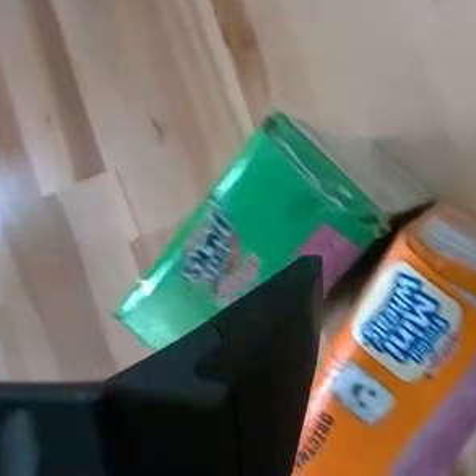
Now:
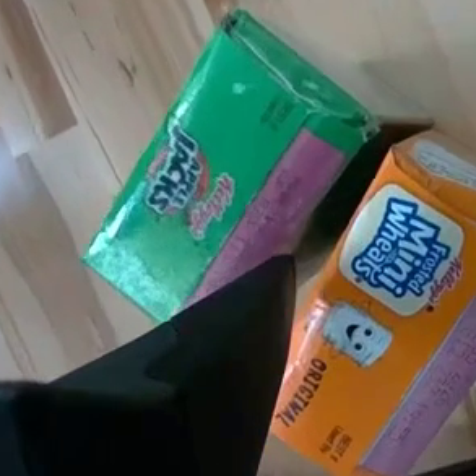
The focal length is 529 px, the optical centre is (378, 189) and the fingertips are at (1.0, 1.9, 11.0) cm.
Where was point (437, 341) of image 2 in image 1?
[433, 406]
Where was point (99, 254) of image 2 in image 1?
[132, 310]
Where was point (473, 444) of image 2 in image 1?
out of view
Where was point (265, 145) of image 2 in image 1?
[290, 233]
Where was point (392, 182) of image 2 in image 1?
[401, 260]
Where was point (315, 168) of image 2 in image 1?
[332, 255]
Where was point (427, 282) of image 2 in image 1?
[427, 352]
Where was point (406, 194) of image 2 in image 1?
[413, 271]
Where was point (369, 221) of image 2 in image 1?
[379, 293]
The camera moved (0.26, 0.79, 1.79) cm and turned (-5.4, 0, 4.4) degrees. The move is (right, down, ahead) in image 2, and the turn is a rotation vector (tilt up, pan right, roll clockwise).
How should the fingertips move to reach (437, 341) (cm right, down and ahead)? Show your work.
In image 1: (433, 406)
Lens distortion: small, but there's too little parallax to triangulate reliably
Depth by eye ≈ 10.6 cm
Right of the camera = (x - centre x) × depth / focal length = (437 - 378) × 10.6 / 529 = 1.2 cm
Down from the camera = (y - centre y) × depth / focal length = (341 - 189) × 10.6 / 529 = 3.0 cm
Offset = (right, down, depth) - fingertips = (1.2, 3.0, 10.6) - (1.0, 1.9, 11.0) = (0.2, 1.1, -0.4) cm
Between the fingers? yes
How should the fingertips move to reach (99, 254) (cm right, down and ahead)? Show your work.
In image 1: (132, 310)
Lens distortion: small
Without the rotation = (132, 310) rotated by (5.4, 0, -4.4) degrees = (144, 277)
Parallax in x = 144 - 99 = 45 px
Pixels from centre = 144 - 378 = -234 px
Depth = (focal length × move right - pixels from centre × move ahead) / parallax = (529 × 0.26 - (-234) × 1.79) / 45 = (137.54 - (-418.86)) / 45 = 556.4 / 45 = 12.4 cm
Right of the camera = (x - centre x) × depth / focal length = (99 - 378) × 12.4 / 529 = -6.5 cm
Down from the camera = (y - centre y) × depth / focal length = (254 - 189) × 12.4 / 529 = 1.5 cm
Offset = (right, down, depth) - fingertips = (-6.5, 1.5, 12.4) - (1.0, 1.9, 11.0) = (-7.5, -0.4, 1.4) cm
Between the fingers? no
